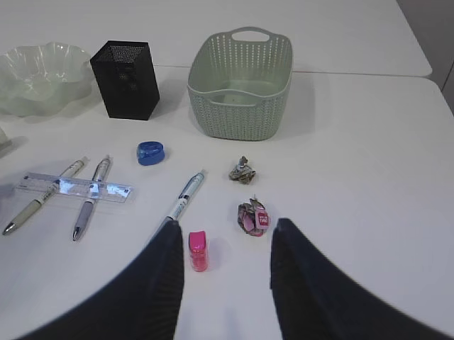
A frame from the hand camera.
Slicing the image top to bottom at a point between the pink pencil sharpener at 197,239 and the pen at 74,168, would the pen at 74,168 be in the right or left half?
left
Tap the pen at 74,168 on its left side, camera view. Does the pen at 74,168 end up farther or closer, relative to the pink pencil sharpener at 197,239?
closer
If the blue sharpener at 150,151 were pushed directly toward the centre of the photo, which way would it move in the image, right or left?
right
